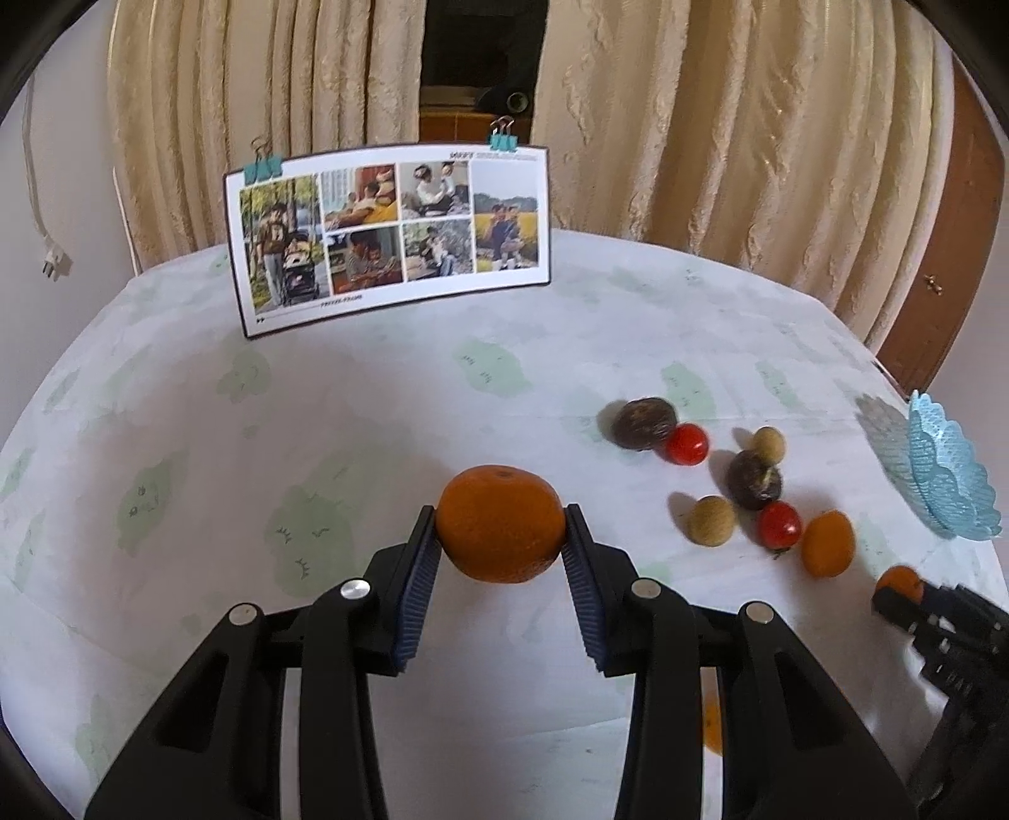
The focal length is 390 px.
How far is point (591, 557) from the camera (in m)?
0.087
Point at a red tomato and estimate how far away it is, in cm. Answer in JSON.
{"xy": [688, 445], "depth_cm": 20.8}
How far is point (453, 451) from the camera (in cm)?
21.2
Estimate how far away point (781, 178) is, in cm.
49.1
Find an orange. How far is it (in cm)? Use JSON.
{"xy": [499, 519], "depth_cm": 10.0}
